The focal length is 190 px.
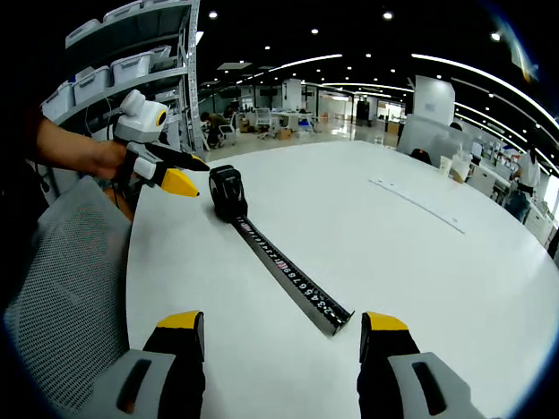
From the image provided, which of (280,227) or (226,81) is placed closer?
(280,227)

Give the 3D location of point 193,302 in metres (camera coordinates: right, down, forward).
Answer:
(-0.095, 0.100, 0.174)

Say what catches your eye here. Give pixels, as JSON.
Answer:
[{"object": "mesh chair", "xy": [65, 262]}]

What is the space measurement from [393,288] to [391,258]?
5.5 centimetres

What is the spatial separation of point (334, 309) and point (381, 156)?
2.496 feet

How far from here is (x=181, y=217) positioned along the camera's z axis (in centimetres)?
33.1

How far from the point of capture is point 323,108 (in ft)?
16.195

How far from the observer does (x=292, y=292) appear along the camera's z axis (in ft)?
0.609

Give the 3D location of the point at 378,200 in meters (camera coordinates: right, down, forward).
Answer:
(0.213, -0.021, 0.369)

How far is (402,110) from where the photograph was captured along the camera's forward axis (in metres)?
4.040

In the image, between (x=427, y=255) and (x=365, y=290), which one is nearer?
(x=365, y=290)

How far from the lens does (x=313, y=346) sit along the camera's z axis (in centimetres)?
13.6

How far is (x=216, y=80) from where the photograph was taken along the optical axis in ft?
14.660

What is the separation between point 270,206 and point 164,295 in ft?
0.757

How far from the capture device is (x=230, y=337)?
144 mm

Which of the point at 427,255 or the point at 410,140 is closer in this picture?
the point at 427,255

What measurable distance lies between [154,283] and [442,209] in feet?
2.001

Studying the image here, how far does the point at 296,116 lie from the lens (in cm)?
438.0
